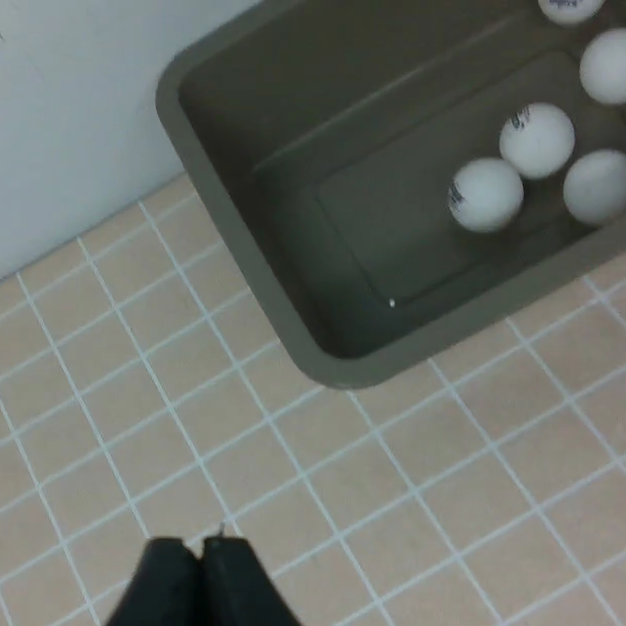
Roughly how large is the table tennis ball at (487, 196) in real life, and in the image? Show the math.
True span ~ 4.0 cm
Endpoints: (460, 169), (510, 220)
Span in the image = sqrt((510 - 460)**2 + (220 - 169)**2) = 71 px
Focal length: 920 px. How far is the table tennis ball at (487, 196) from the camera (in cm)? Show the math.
Depth = focal length * true span / span in the image = 920 * 4.0 / 71 = 51.8 cm
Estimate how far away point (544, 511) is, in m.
0.483
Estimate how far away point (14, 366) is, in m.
0.603
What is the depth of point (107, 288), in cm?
60.3
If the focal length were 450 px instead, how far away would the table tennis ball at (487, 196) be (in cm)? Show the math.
Depth = focal length * true span / span in the image = 450 * 4.0 / 71 = 25.4 cm
